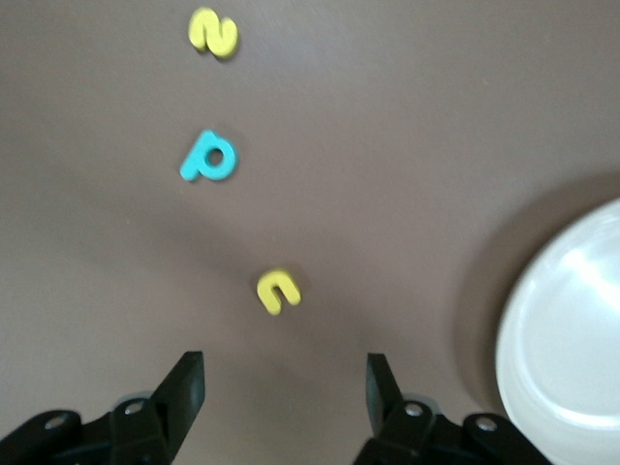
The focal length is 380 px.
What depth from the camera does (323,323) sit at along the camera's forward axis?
0.248 meters

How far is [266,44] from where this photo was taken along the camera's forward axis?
210mm

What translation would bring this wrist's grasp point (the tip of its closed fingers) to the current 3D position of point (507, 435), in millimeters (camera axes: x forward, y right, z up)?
(-66, 62, 6)

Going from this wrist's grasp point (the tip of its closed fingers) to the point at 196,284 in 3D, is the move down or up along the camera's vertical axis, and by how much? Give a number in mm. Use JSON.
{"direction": "up", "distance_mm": 27}

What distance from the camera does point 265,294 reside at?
23.5cm

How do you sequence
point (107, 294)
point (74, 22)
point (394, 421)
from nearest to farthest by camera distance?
1. point (394, 421)
2. point (74, 22)
3. point (107, 294)

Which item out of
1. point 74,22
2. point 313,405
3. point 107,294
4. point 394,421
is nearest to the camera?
point 394,421

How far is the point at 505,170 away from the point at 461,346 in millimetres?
119

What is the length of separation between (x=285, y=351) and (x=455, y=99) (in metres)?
0.191

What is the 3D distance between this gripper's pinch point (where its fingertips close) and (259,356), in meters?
0.095

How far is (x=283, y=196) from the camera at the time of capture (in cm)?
22.9

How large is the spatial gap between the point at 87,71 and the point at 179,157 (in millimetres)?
69

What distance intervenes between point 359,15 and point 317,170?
89 mm

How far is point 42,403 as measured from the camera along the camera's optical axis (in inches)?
10.16

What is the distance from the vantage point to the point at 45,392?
25.6 centimetres

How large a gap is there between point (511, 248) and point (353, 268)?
10.2 centimetres

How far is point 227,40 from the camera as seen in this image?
7.94 inches

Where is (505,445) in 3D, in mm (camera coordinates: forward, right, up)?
(94, 49, -54)

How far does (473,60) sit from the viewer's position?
21.4 centimetres

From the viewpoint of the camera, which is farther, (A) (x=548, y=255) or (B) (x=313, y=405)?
(B) (x=313, y=405)

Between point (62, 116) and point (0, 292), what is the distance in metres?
0.122

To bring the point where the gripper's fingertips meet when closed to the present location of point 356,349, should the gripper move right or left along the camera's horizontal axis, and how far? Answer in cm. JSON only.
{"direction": "right", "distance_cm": 4.0}

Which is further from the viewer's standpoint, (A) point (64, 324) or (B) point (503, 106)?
(A) point (64, 324)

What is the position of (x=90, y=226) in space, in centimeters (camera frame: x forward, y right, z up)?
(23.1, -13.8, 0.5)

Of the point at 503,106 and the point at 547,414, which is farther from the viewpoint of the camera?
the point at 547,414

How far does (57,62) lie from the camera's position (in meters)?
0.210

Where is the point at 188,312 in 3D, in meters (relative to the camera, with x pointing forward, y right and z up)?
(0.245, -0.081, -0.051)
